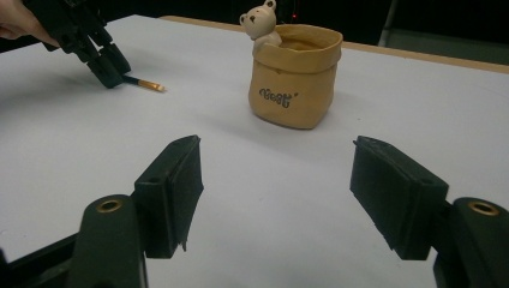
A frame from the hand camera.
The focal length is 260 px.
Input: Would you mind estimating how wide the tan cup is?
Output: ~73mm
